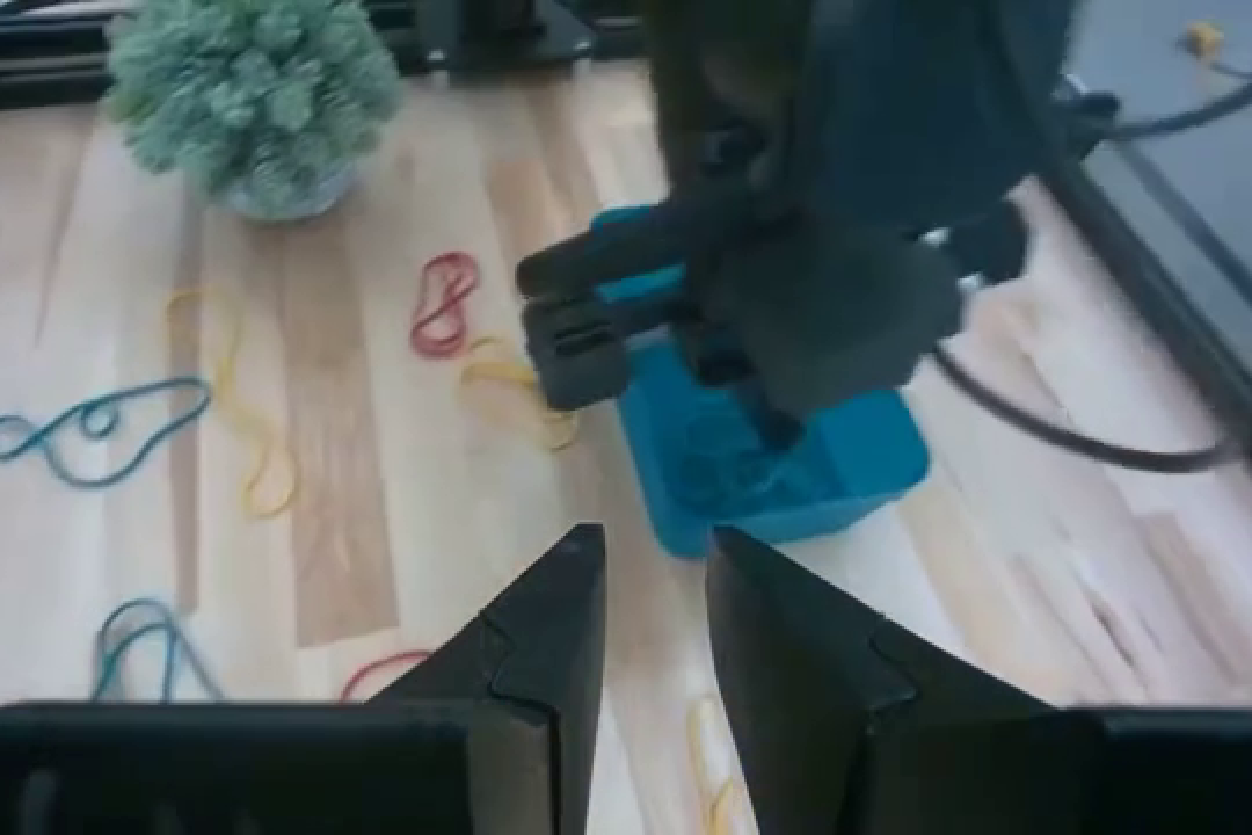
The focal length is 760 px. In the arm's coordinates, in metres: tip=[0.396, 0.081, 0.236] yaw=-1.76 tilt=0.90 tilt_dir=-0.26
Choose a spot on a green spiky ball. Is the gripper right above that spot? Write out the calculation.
Green spiky ball: at (251, 96)
Going straight down, the gripper lands at: (563, 768)
Error right in the picture: about -0.163 m
Error up in the picture: about 0.281 m
Picture right, in the arm's axes = (cos(yaw), sin(yaw)) = (cos(-1.76), sin(-1.76)) = (-0.188, -0.982)
Picture up, in the arm's axes = (-sin(yaw), cos(yaw)) = (0.982, -0.188)
Move = error right * picture right + error up * picture up = -0.163 * (-0.188, -0.982) + 0.281 * (0.982, -0.188) = (0.307, 0.107) m
Target = tip + move = (0.396, 0.081) + (0.307, 0.107) = (0.703, 0.188) m
Distance to move = sqrt(0.307^2 + 0.107^2) = 0.325 m
Lined up (within 0.02 m)? 0.325 >= 0.02, so no
